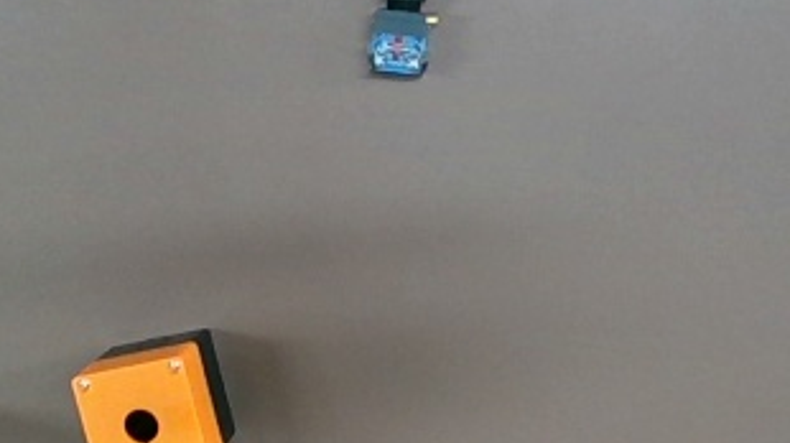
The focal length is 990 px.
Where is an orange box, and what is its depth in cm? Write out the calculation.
Position in the image: (154, 411)
Opposite edges: (85, 430), (226, 394)
Apparent size = sqrt((226 - 85)^2 + (430 - 394)^2) = 146 px
Actual size: about 8.9 cm
Depth = focal length * actual size / apparent size = 990 * 8.9 / 146 = 60.3 cm
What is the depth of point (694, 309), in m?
0.66
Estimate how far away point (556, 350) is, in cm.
66.5
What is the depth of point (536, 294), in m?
0.66
